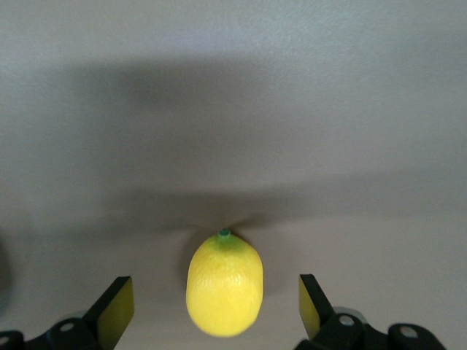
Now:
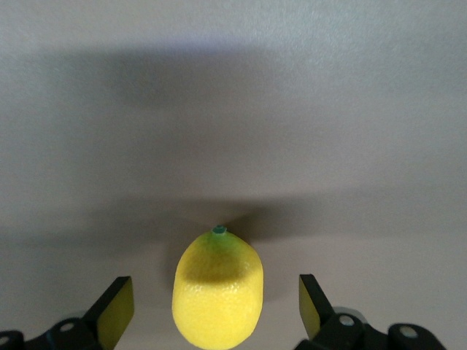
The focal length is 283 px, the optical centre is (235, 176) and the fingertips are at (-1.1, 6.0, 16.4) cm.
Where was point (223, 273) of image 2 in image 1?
[229, 269]
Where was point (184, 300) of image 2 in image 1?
[196, 293]
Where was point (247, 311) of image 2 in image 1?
[250, 301]
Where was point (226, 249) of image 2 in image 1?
[231, 249]
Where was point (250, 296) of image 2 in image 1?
[252, 288]
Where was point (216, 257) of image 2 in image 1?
[222, 256]
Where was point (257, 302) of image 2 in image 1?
[258, 293]
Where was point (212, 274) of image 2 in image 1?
[220, 270]
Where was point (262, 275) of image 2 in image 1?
[261, 271]
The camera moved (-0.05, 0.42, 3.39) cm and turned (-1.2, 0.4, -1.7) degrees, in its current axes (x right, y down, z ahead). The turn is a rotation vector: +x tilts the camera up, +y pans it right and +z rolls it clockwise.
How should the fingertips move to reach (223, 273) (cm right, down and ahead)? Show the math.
Same point in image 1: (229, 269)
Lens distortion: small
Corrected for the turn = (229, 269) rotated by (1.2, -0.4, 1.7) degrees = (224, 262)
Disparity in y = 262 - 273 = -11 px
Pixels from centre = 262 - 176 = 86 px
Depth = (focal length * move down - pixels from centre * move ahead) / disparity = (283 * 0.42 - 86 * 3.39) / (-11) = (118.86 - 291.54) / (-11) = -172.68 / (-11) = 15.7 cm
Right of the camera = (x - centre x) * depth / focal length = (223 - 235) * 15.7 / 283 = -0.7 cm
Down from the camera = (y - centre y) * depth / focal length = (273 - 176) * 15.7 / 283 = 5.4 cm
From the fingertips = (right, down, depth) - fingertips = (-0.7, 5.4, 15.7) - (-1.1, 6.0, 16.4) = (0.4, -0.6, -0.7) cm
Between the fingers? yes
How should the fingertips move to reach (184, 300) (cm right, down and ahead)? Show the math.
Same point in image 1: (196, 293)
Lens distortion: small
Corrected for the turn = (196, 293) rotated by (1.2, -0.4, 1.7) degrees = (191, 285)
Disparity in y = 285 - 300 = -15 px
Pixels from centre = 285 - 176 = 109 px
Depth = (focal length * move down - pixels from centre * move ahead) / disparity = (283 * 0.42 - 109 * 3.39) / (-15) = (118.86 - 369.51) / (-15) = -250.65 / (-15) = 16.7 cm
Right of the camera = (x - centre x) * depth / focal length = (184 - 235) * 16.7 / 283 = -3.0 cm
Down from the camera = (y - centre y) * depth / focal length = (300 - 176) * 16.7 / 283 = 7.3 cm
From the fingertips = (right, down, depth) - fingertips = (-3.0, 7.3, 16.7) - (-1.1, 6.0, 16.4) = (-1.9, 1.3, 0.3) cm
Between the fingers? maybe
